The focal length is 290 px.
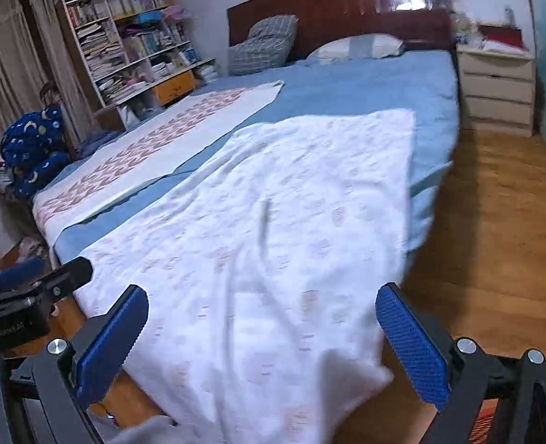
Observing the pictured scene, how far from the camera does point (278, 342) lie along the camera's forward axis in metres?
0.271

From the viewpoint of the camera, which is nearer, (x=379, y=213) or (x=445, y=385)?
(x=445, y=385)

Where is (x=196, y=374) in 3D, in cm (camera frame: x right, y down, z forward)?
(-7.4, 15.2, 25.0)

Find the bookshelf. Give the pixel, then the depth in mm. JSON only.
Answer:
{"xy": [131, 34], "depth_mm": 2005}

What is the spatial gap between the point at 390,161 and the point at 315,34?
1.758 m

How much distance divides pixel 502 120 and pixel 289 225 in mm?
1690

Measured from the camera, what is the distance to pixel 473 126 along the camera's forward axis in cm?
140.5

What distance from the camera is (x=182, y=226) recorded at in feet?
1.734

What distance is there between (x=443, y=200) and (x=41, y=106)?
112.71 inches

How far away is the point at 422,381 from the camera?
8.1cm

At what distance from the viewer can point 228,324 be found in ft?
0.939

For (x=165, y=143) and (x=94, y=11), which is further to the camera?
(x=94, y=11)

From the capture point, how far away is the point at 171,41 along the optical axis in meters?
2.355

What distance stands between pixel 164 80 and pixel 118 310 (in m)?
2.525

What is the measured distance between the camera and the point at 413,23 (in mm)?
1335

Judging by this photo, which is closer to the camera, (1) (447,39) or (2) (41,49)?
(1) (447,39)

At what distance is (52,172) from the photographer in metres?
1.517

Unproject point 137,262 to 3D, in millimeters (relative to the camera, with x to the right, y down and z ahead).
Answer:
(-223, 69, 439)
